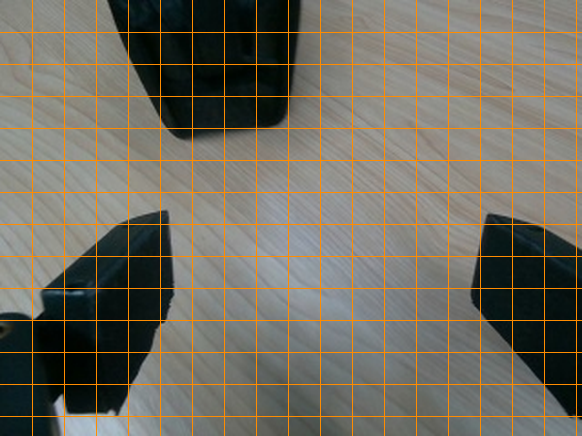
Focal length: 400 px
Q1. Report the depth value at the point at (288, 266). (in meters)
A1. approx. 0.150 m

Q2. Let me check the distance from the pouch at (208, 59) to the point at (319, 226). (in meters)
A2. approx. 0.080 m

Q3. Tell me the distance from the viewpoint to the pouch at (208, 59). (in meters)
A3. approx. 0.155 m

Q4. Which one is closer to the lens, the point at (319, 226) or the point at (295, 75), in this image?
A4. the point at (319, 226)

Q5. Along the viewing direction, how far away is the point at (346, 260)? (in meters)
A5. approx. 0.151 m

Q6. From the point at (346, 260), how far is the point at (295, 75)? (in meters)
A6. approx. 0.118 m

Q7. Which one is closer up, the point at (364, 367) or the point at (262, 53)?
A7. the point at (364, 367)

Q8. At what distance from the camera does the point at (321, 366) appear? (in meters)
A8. approx. 0.129 m

